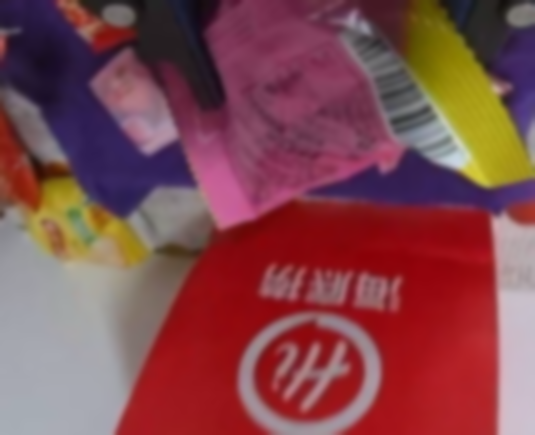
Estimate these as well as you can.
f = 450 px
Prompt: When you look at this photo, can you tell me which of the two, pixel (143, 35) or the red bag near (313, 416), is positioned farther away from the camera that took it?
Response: The red bag near (313, 416) sits farther back.

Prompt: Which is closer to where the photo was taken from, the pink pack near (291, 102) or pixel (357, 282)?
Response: The pink pack near (291, 102) is closer to the camera.

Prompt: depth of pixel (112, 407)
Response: It's 401 millimeters away.

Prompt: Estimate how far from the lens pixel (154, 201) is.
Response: About 441 millimeters from the camera.

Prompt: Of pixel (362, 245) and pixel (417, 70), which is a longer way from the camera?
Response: Farther: pixel (362, 245)

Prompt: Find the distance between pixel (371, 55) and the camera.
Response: About 82 millimeters.

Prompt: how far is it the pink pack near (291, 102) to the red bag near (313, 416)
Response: 196 millimeters or so.

